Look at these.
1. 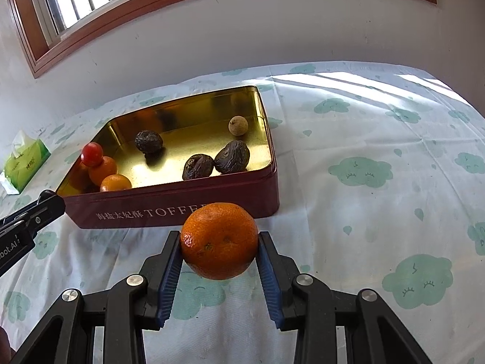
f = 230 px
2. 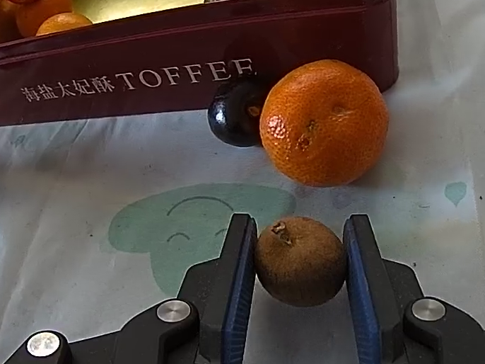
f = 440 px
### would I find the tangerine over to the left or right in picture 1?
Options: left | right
left

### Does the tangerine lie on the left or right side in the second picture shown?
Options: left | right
right

